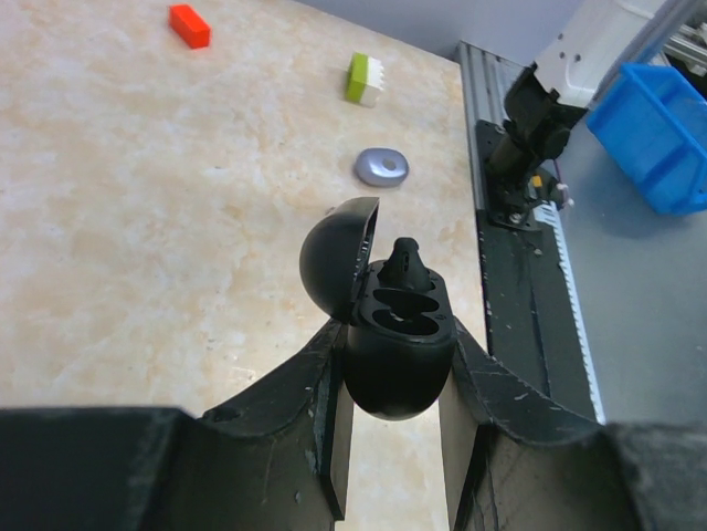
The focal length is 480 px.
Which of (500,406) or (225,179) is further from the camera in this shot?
(225,179)

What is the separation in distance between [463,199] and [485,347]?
0.205 meters

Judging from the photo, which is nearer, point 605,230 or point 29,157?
point 29,157

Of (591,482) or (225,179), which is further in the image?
(225,179)

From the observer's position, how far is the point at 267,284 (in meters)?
0.449

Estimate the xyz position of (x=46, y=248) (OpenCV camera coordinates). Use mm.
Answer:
(-248, -14, 407)

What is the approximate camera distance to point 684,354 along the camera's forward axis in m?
0.562

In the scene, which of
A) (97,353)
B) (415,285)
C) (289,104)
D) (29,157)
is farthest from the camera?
(289,104)

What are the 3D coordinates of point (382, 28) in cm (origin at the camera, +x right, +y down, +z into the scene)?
(5.2, -40.9, 82.0)

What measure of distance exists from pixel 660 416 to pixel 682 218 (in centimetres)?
39.6

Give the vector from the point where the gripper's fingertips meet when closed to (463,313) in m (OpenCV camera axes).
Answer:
(0.104, 0.032, 0.352)

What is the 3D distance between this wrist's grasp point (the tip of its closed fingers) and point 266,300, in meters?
0.305

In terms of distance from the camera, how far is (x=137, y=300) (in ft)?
1.330

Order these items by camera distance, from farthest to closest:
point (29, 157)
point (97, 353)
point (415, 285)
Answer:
1. point (29, 157)
2. point (97, 353)
3. point (415, 285)

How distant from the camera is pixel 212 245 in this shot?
455mm

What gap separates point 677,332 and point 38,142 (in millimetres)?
745

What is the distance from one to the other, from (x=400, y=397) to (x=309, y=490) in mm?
41

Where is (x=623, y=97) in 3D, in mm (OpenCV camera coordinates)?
(432, -268, 725)

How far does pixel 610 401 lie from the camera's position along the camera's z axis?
0.489 metres

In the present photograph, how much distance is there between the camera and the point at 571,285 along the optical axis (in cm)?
56.8

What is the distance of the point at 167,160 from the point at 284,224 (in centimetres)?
13.1

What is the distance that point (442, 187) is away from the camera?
0.599 meters

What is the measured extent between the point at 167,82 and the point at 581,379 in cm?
56.1

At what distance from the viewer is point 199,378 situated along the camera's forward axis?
1.265 ft

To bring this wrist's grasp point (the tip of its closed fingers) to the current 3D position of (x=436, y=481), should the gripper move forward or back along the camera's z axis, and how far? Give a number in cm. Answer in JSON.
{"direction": "forward", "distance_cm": 24.5}

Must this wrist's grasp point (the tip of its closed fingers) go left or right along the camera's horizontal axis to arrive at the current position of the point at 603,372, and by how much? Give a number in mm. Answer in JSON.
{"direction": "right", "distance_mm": 266}

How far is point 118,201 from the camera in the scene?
0.450 metres
